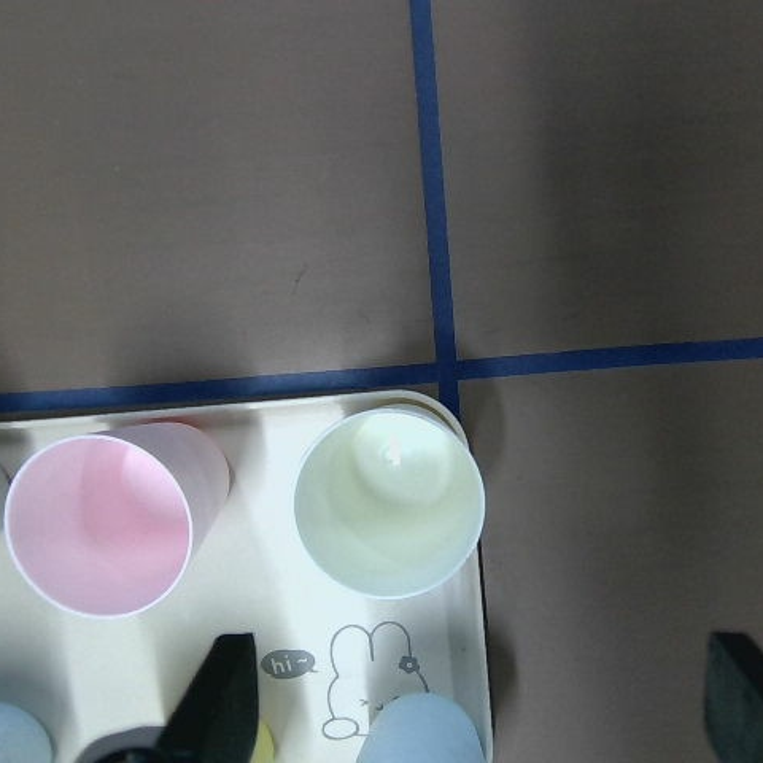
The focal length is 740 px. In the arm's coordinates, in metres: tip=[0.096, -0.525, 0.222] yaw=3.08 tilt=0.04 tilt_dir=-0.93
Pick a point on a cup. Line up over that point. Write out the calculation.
Cup: pixel (112, 509)
Where the gripper would land: (473, 492)
Gap right in the picture ~ -0.171 m
Gap up in the picture ~ -0.014 m
Picture right, in the arm's axes = (cos(yaw), sin(yaw)) = (cos(3.08), sin(3.08)) = (-0.998, 0.062)
Picture up, in the arm's axes = (-sin(yaw), cos(yaw)) = (-0.062, -0.998)
Move = gap right * picture right + gap up * picture up = -0.171 * (-0.998, 0.062) + (-0.014) * (-0.062, -0.998) = (0.172, 0.003) m
Goal = tip + move = (0.096, -0.525) + (0.172, 0.003) = (0.268, -0.522) m
Length of the move = sqrt(0.172**2 + 0.003**2) = 0.172 m
Lined up before the move (within 0.02 m)? 0.172 >= 0.02, so no
